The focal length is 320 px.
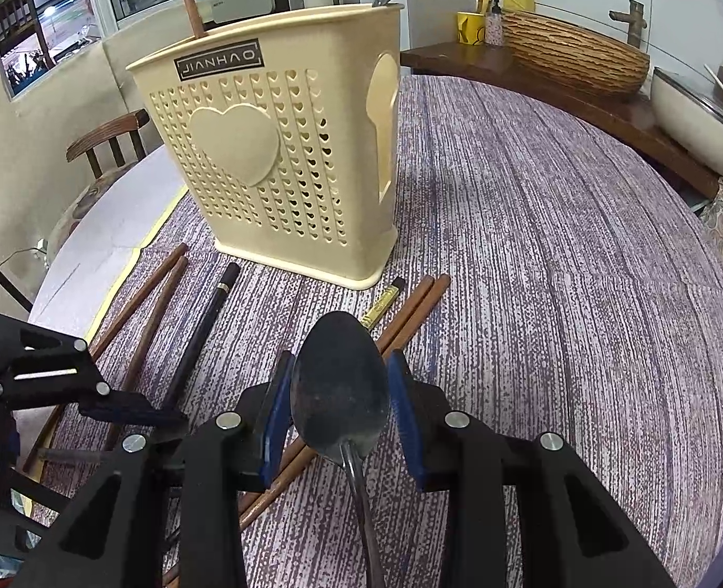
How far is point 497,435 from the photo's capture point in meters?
0.07

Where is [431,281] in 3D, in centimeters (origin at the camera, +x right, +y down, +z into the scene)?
(4.2, -0.8, 19.2)

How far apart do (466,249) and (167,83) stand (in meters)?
0.21

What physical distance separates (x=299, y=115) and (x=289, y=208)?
2.33 inches

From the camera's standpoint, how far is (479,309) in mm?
184

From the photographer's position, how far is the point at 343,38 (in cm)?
8.1

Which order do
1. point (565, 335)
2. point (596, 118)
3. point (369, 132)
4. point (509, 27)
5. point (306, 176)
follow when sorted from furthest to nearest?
point (509, 27) → point (596, 118) → point (565, 335) → point (306, 176) → point (369, 132)

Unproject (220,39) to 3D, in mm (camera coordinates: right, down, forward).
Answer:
(-54, -100, 88)

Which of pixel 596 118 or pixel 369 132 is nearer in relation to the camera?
pixel 369 132

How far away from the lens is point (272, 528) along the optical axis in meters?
0.12

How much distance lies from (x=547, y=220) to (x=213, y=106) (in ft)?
0.81

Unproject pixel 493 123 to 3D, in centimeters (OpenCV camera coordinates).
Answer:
(16.4, -20.3, 33.1)

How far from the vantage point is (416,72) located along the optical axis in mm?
657

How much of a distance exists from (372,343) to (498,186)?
20.6cm

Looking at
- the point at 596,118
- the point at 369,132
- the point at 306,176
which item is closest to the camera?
the point at 369,132

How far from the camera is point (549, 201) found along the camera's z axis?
9.46 inches

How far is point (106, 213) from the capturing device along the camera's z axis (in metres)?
0.28

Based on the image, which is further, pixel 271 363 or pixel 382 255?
pixel 382 255

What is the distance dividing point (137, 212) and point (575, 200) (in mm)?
436

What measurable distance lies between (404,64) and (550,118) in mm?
456

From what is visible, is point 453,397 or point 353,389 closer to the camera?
point 353,389

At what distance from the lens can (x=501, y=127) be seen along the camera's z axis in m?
0.33

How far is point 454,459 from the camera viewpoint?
6.9 cm
